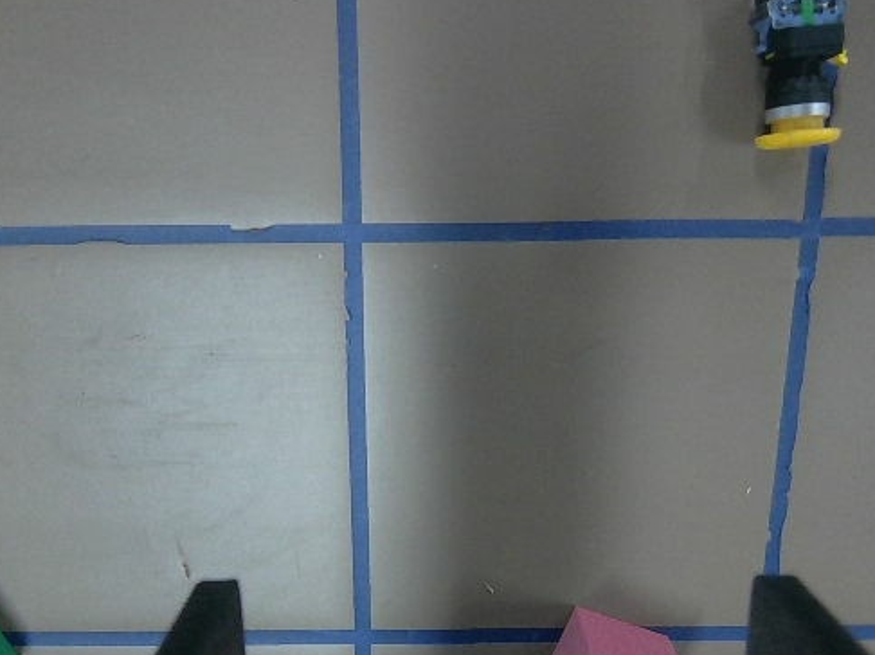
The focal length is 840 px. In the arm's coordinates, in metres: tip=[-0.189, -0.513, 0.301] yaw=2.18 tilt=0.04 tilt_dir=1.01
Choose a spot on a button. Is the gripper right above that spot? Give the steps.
Button: at (798, 53)
Spot straight below the gripper: (459, 328)
Gap right in the image ~ 0.156 m
Gap up in the image ~ 0.131 m
Image right, in the arm's axes = (cos(yaw), sin(yaw)) = (cos(2.18), sin(2.18)) = (-0.572, 0.820)
Image up, in the arm's axes = (-sin(yaw), cos(yaw)) = (-0.820, -0.572)
Move = gap right * image right + gap up * image up = 0.156 * (-0.572, 0.820) + 0.131 * (-0.820, -0.572) = (-0.197, 0.053) m
Goal = tip + move = (-0.189, -0.513) + (-0.197, 0.053) = (-0.386, -0.460) m
Distance to move = sqrt((-0.197)**2 + 0.053**2) = 0.204 m
Lined up (within 0.02 m)? 0.204 >= 0.02, so no
